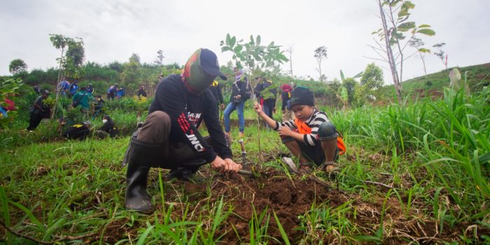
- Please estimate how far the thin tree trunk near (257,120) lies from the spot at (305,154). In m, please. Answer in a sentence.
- From the thin tree trunk near (257,120) to the spot at (305,154) it is 0.47 m.
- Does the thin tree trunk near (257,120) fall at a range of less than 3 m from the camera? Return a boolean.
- true
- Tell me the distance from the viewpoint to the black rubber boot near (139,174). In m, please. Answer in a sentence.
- The estimated depth of the black rubber boot near (139,174) from the camera is 1.29 m.
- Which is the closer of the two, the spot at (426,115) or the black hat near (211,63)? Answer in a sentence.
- Of the spot at (426,115) and the black hat near (211,63), the one in front from the camera's view is the black hat near (211,63).
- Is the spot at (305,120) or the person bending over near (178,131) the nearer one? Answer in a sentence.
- The nearer to the camera, of the spot at (305,120) and the person bending over near (178,131), is the person bending over near (178,131).
